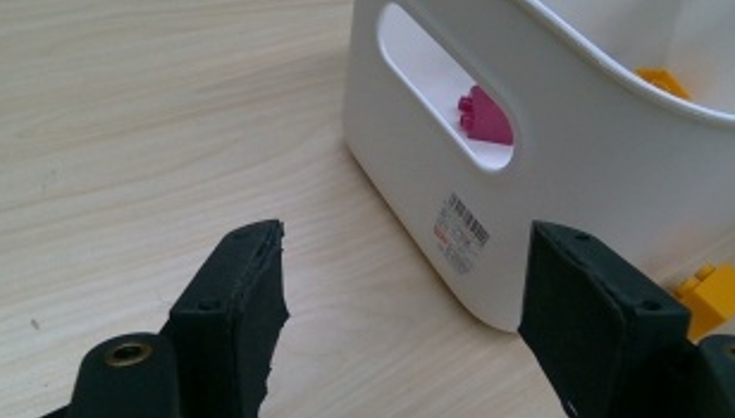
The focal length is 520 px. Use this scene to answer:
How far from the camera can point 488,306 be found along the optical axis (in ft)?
0.742

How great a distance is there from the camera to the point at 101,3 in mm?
358

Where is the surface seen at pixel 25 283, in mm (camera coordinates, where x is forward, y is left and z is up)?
(227, 153, -33)

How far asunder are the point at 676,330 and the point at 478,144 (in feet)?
0.848

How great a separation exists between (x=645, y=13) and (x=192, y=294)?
1.286 feet

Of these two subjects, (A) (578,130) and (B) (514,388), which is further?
(B) (514,388)

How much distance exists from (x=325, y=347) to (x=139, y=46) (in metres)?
0.235

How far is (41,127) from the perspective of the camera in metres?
0.283

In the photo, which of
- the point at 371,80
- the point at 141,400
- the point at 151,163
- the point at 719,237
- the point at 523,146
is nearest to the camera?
the point at 141,400

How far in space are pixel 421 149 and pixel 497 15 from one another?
0.244 ft

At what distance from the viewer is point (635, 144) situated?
0.140m

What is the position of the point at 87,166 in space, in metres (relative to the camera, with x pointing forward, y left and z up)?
(0.272, 0.148, 0.022)

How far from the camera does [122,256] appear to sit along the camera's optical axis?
0.242 m

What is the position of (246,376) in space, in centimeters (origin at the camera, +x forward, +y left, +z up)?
(7.7, 1.8, -2.5)

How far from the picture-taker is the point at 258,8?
382mm

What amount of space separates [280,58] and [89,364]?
310 millimetres

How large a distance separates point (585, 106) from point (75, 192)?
23.9 cm

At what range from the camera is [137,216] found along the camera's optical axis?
25.7 centimetres

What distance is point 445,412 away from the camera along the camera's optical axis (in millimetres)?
220

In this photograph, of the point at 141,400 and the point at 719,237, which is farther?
the point at 719,237

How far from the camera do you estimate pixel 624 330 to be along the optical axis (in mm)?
71

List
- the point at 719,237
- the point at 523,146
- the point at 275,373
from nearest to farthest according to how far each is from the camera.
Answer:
the point at 523,146 → the point at 275,373 → the point at 719,237

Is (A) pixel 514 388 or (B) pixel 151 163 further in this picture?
(B) pixel 151 163
